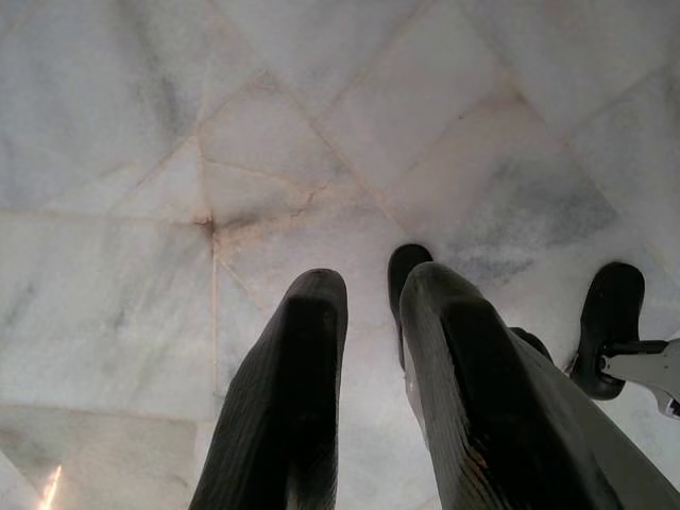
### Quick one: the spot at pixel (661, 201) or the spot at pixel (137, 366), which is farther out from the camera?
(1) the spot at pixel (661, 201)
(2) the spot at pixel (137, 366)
2

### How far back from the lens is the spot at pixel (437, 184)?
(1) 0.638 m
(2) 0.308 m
1

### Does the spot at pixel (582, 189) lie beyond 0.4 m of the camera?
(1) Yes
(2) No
1

